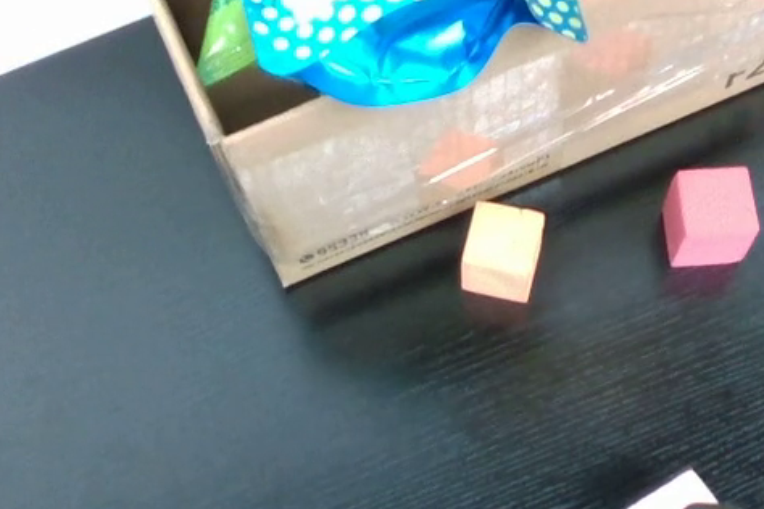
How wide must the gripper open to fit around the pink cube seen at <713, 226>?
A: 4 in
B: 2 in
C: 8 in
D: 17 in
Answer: B: 2 in
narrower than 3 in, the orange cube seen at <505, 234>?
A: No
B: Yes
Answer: B: Yes
